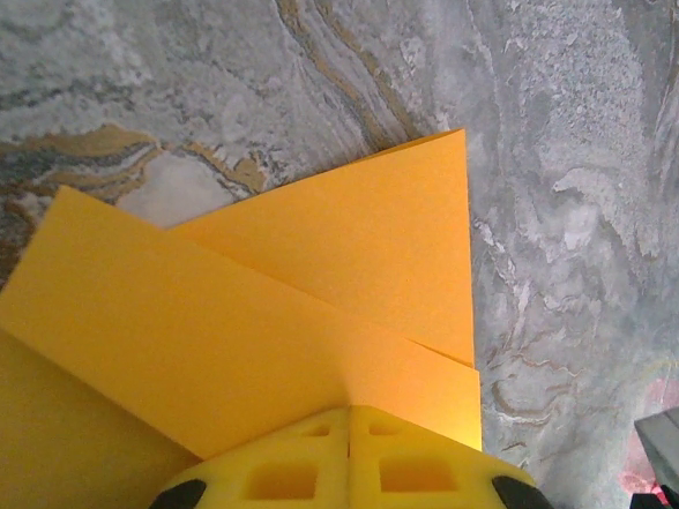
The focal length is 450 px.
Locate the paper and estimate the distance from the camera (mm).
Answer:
[310, 284], 77 mm

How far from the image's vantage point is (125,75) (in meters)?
0.055

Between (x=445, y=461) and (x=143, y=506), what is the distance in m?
0.045

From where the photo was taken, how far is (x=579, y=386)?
180mm

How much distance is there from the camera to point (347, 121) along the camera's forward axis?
7.8 centimetres

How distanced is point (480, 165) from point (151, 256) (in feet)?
0.256

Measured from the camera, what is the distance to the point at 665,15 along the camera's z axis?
0.522ft

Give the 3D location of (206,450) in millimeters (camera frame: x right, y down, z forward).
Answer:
(-20, 30, 68)

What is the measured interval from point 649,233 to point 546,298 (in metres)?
0.092

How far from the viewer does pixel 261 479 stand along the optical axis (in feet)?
0.231

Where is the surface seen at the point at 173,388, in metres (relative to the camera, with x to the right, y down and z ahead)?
(-0.023, 0.019, 0.063)

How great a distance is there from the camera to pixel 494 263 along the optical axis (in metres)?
0.119

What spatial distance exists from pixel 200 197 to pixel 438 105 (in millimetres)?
54

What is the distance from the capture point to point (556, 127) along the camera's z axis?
0.125 m

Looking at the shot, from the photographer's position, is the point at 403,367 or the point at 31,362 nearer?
the point at 31,362

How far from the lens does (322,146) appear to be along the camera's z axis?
76 millimetres

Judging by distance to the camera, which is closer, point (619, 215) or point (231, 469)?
point (231, 469)

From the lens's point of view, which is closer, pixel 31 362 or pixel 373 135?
pixel 31 362
